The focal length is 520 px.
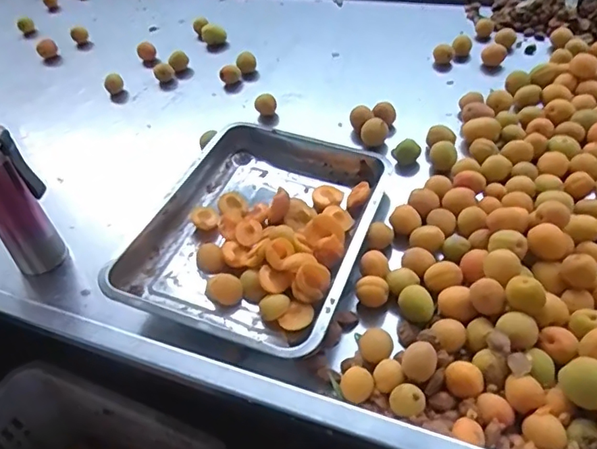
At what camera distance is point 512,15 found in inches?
39.49

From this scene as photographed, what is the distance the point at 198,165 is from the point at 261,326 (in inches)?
10.42

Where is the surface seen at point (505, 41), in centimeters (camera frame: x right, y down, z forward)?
(38.0, -33.5, 95.7)

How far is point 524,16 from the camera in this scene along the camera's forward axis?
99.0 centimetres

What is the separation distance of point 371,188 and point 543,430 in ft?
1.15

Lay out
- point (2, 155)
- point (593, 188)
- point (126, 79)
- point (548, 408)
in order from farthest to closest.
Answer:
point (126, 79)
point (593, 188)
point (2, 155)
point (548, 408)

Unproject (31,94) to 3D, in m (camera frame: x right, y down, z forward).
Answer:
(-0.549, -0.267, 1.072)

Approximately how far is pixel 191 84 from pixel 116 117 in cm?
15.3

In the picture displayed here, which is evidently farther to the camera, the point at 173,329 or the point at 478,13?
the point at 478,13

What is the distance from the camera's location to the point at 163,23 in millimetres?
1201

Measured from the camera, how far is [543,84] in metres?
0.83

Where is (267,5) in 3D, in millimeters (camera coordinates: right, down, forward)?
(-71, -506, 1205)

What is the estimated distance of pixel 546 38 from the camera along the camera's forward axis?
964 millimetres

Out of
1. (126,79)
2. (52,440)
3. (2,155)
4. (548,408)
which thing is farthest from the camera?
(126,79)

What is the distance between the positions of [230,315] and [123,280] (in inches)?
5.16

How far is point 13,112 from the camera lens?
101.5 cm

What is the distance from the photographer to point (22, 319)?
1.871 feet

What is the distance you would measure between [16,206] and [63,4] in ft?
3.14

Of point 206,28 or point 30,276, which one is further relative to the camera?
point 206,28

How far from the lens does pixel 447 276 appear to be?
0.58m

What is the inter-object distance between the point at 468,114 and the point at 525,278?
1.147 ft

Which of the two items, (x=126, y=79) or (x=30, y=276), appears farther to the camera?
(x=126, y=79)

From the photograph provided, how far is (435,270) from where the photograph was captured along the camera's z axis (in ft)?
1.92
